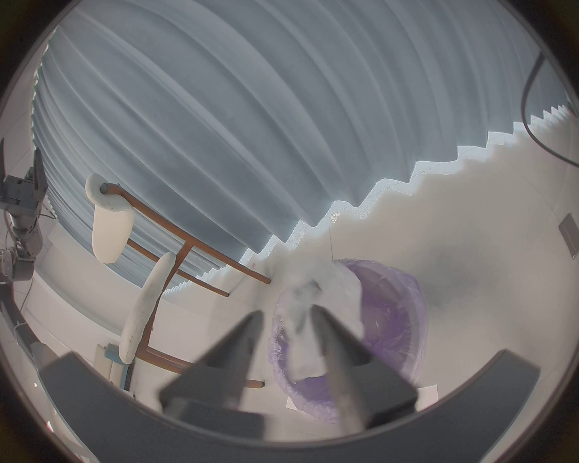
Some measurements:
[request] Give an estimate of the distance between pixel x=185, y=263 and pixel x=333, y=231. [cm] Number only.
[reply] 115.7
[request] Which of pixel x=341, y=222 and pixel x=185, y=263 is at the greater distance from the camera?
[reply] pixel x=185, y=263
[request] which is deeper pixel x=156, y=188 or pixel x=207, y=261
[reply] pixel x=207, y=261
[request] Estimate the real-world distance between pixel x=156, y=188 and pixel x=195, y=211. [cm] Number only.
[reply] 23.5
